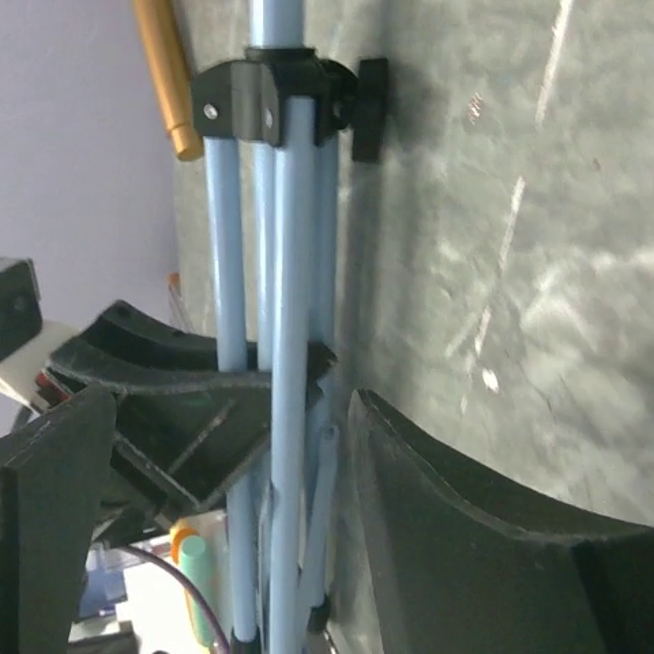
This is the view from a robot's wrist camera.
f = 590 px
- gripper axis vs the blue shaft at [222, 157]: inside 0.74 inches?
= Yep.
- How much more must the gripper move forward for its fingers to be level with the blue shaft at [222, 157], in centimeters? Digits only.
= 11.3
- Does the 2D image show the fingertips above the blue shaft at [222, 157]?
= Nope.
